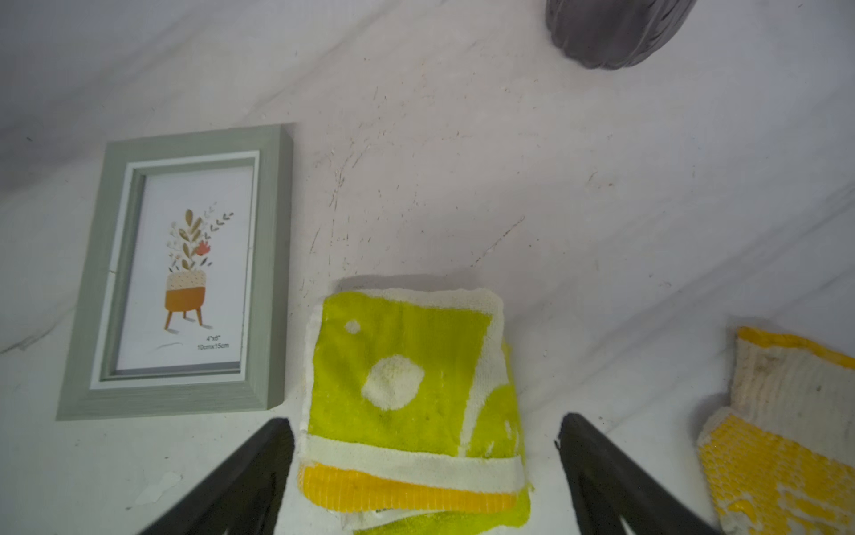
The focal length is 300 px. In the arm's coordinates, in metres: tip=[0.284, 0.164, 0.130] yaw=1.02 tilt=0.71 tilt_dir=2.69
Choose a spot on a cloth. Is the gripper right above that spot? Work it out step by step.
Cloth: at (408, 384)
Spot straight below the gripper: (435, 391)
Error right in the picture ≈ -0.018 m
Error up in the picture ≈ 0.003 m
Picture right, in the arm's axes = (cos(yaw), sin(yaw)) = (cos(1.02), sin(1.02)) = (0.523, 0.852)
Picture up, in the arm's axes = (-sin(yaw), cos(yaw)) = (-0.852, 0.523)
Move = error right * picture right + error up * picture up = -0.018 * (0.523, 0.852) + 0.003 * (-0.852, 0.523) = (-0.012, -0.014) m
New position = tip + move = (0.284, 0.164) + (-0.012, -0.014) = (0.272, 0.150) m
Distance to move = sqrt((-0.012)^2 + (-0.014)^2) = 0.018 m
Lined up (within 0.02 m)? 0.018 < 0.02, so yes
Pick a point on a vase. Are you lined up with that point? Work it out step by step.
Vase: at (615, 33)
Spot straight below the gripper: (435, 391)
Error right in the picture ≈ 0.133 m
Error up in the picture ≈ 0.231 m
Picture right, in the arm's axes = (cos(yaw), sin(yaw)) = (cos(1.02), sin(1.02)) = (0.523, 0.852)
Picture up, in the arm's axes = (-sin(yaw), cos(yaw)) = (-0.852, 0.523)
Move = error right * picture right + error up * picture up = 0.133 * (0.523, 0.852) + 0.231 * (-0.852, 0.523) = (-0.127, 0.234) m
New position = tip + move = (0.284, 0.164) + (-0.127, 0.234) = (0.157, 0.398) m
Distance to move = sqrt((-0.127)^2 + 0.234^2) = 0.266 m
Lined up (within 0.02 m)? 0.266 >= 0.02, so no
